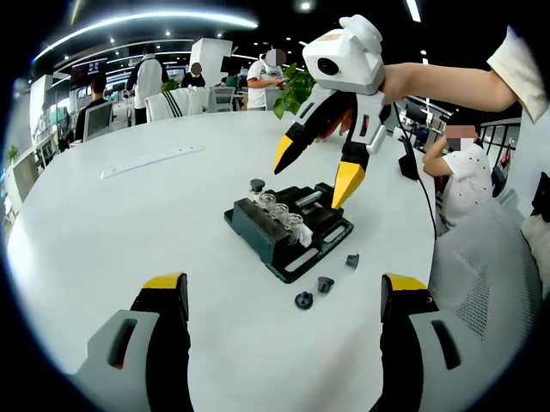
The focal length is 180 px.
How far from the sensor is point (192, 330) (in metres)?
0.118

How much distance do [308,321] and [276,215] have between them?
11.9cm

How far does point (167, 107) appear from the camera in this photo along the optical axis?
806mm

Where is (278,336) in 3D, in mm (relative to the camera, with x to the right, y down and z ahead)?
(-3, 126, 131)

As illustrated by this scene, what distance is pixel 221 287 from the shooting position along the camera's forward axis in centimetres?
16.5

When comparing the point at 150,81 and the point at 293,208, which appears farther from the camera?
the point at 150,81

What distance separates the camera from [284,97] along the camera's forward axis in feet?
2.026

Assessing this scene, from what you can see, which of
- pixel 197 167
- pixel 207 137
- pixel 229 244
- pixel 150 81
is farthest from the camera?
pixel 150 81

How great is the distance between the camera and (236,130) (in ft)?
2.260

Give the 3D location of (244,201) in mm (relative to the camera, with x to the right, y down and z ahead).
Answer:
(-46, 3, 222)

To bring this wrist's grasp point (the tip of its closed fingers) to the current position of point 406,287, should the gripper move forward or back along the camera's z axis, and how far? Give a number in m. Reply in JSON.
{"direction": "back", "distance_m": 0.038}

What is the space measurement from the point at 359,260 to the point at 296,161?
1.052 feet

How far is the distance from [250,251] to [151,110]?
103.3 cm

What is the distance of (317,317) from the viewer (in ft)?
0.499

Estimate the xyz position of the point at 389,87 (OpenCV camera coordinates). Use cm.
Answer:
(12.6, -13.0, 15.6)

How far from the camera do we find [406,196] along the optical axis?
1.378ft

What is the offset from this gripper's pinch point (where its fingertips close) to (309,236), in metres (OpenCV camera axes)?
(0.027, -0.017, 0.078)

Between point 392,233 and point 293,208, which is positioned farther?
point 392,233

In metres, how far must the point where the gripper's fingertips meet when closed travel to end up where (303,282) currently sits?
0.081

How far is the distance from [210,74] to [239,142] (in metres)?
5.140

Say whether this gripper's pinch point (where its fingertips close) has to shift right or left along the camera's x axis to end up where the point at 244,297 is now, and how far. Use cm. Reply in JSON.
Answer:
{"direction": "left", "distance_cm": 4.1}

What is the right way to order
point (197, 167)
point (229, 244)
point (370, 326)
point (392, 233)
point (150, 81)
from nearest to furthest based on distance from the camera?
point (370, 326) → point (229, 244) → point (392, 233) → point (197, 167) → point (150, 81)

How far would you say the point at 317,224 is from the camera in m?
0.237

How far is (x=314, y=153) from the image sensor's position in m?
0.563

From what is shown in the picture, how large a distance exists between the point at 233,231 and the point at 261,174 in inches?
7.01

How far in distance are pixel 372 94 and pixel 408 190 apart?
42.5 cm

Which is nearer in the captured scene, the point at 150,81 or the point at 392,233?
the point at 392,233
